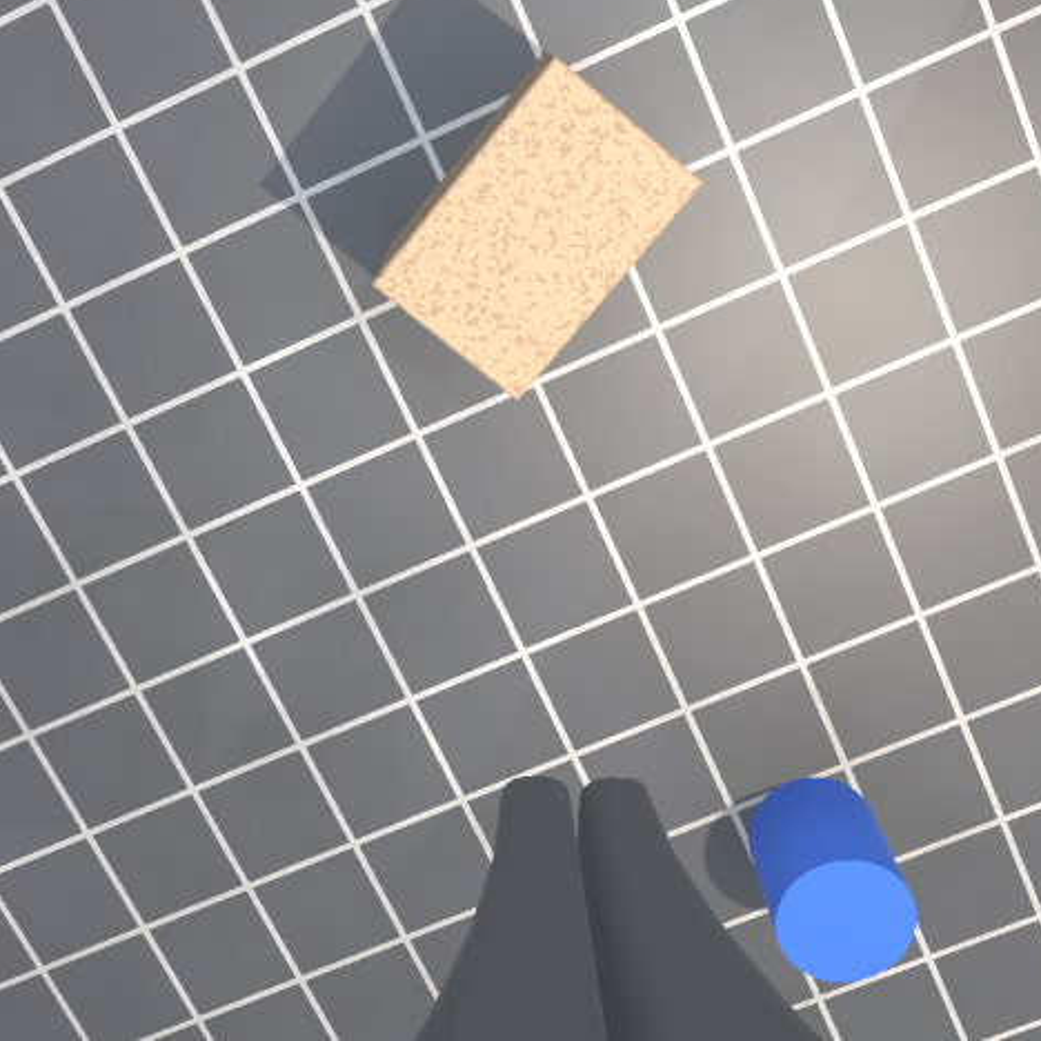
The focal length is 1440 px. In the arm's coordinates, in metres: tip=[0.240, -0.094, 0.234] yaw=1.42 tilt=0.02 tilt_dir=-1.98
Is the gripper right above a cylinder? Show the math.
Cylinder: pixel (830, 881)
Going straight down, the gripper lands at: (524, 315)
Gap right in the image ≈ 0.093 m
Gap up in the image ≈ -0.167 m
Image right, in the arm's axes = (cos(yaw), sin(yaw)) = (cos(1.42), sin(1.42)) = (0.150, 0.989)
Image up, in the arm's axes = (-sin(yaw), cos(yaw)) = (-0.989, 0.150)
Move = gap right × image right + gap up × image up = 0.093 × (0.150, 0.989) + (-0.167) × (-0.989, 0.150) = (0.179, 0.067) m
New position = tip + move = (0.240, -0.094) + (0.179, 0.067) = (0.419, -0.027) m
Distance to move = √(0.179² + 0.067²) = 0.191 m
Lined up (within 0.02 m)? 0.191 ≥ 0.02, so no
